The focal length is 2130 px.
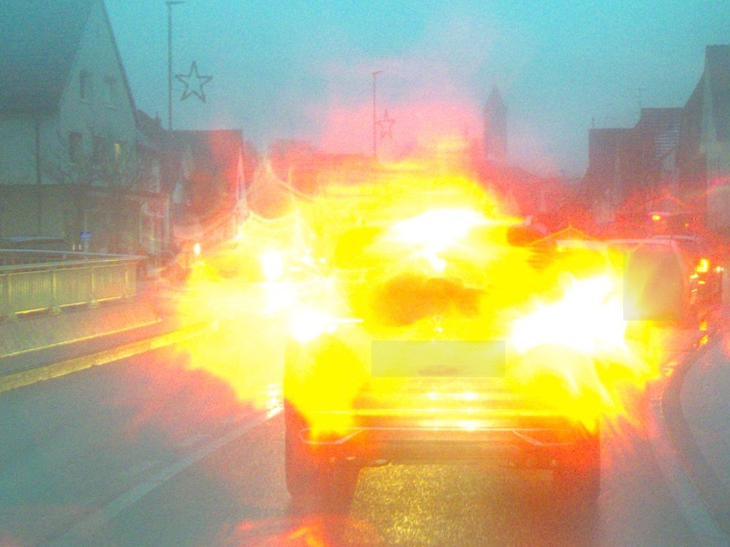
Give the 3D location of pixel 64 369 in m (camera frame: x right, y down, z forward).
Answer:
(-3.33, 1.05, 23.55)

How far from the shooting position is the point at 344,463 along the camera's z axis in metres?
11.3

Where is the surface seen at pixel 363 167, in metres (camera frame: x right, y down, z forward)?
(-0.01, -0.56, 11.27)

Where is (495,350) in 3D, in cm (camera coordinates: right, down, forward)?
(70, 41, 1138)

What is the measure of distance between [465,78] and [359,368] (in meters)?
1.63

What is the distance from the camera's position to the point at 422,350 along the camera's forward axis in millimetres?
11390

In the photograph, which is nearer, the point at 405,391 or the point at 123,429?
the point at 405,391

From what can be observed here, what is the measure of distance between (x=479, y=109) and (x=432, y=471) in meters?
1.94

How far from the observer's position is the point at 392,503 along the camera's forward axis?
11.3 metres

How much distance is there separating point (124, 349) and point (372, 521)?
15.3m

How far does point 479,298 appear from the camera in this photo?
11.3m

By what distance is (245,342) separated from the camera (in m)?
11.3

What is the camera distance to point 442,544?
11019mm

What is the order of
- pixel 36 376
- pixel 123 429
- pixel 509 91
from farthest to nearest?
pixel 36 376 > pixel 123 429 > pixel 509 91

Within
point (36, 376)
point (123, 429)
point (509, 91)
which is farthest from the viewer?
point (36, 376)

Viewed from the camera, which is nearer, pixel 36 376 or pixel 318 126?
pixel 318 126

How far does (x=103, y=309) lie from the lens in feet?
94.4

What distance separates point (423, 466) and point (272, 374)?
36.9 inches

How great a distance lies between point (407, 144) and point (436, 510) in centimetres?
193

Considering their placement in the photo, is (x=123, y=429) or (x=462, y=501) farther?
(x=123, y=429)

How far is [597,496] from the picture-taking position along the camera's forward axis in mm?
11432

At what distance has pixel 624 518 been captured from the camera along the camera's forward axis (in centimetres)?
1138

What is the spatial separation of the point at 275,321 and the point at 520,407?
139cm
